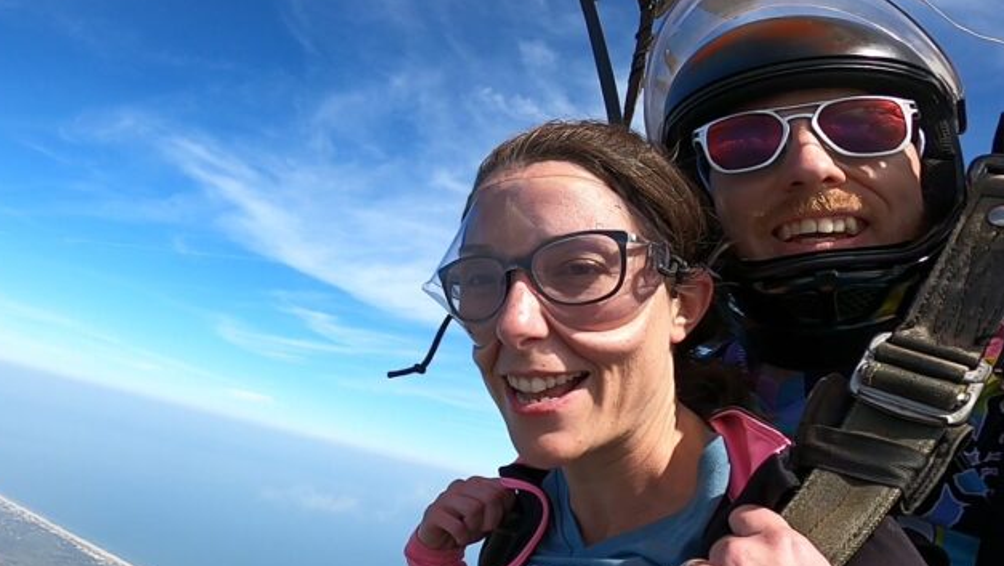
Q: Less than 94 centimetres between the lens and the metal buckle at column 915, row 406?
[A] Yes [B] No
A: A
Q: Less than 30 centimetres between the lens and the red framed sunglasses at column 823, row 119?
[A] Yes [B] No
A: B
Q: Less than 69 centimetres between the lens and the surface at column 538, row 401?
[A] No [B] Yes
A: B
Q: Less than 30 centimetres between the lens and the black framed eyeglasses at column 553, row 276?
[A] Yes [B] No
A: B
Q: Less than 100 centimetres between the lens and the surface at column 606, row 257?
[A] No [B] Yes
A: B
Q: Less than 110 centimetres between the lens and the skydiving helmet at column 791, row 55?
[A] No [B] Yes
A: B
